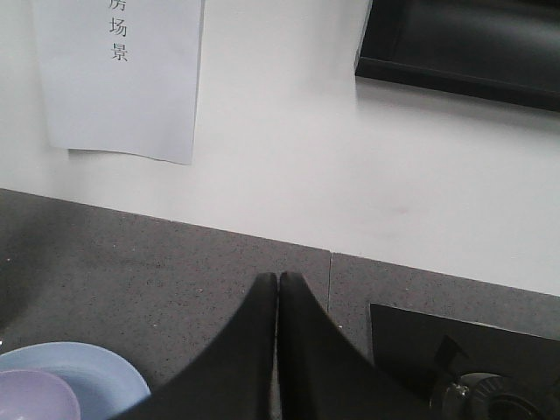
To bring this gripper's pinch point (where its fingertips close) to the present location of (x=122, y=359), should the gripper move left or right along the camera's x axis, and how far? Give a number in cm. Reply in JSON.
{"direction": "left", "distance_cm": 16.7}

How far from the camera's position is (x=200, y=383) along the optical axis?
67 millimetres

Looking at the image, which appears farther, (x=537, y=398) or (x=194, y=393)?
(x=537, y=398)

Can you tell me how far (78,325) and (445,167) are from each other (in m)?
0.519

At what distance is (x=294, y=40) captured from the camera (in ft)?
1.807

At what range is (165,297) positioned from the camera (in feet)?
1.906

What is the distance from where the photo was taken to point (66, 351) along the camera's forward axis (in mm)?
467

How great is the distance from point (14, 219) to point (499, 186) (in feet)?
2.359

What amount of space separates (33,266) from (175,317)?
0.214 m

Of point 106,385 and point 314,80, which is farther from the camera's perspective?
point 314,80

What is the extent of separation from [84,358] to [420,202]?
0.480 meters

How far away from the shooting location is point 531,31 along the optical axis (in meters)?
0.481

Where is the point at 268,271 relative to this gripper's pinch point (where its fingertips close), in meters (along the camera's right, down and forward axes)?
(-0.018, 0.084, 0.529)

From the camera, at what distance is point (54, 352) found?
465mm

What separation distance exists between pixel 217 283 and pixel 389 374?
0.838ft

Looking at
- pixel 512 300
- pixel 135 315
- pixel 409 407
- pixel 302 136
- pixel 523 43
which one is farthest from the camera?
pixel 512 300

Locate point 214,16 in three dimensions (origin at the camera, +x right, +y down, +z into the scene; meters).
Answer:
(-0.082, -0.224, 0.547)

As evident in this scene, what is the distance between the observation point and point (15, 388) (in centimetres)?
42.2

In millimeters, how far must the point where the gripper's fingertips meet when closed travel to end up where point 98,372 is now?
421

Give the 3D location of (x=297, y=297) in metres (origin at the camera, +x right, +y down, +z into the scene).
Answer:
(0.004, 0.023, 0.100)

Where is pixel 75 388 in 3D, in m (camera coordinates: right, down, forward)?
(-0.210, 0.199, 0.450)

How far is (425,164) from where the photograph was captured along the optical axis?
61.1 cm

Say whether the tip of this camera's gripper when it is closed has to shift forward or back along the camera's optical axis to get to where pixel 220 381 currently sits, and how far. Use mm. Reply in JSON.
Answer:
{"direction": "back", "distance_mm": 53}

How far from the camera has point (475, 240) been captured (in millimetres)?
663

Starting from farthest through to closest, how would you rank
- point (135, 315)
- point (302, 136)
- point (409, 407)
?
point (302, 136) > point (135, 315) > point (409, 407)

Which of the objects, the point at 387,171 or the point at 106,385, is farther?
the point at 387,171

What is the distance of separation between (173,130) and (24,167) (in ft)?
0.895
